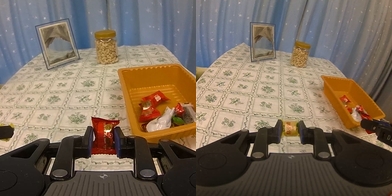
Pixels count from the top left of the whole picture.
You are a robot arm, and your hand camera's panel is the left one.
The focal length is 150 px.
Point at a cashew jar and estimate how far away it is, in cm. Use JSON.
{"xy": [106, 47], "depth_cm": 61.3}
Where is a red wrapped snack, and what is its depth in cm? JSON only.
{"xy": [105, 134], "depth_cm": 13.3}
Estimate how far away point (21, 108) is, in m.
0.441
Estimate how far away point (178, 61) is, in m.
0.598
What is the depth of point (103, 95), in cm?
45.7
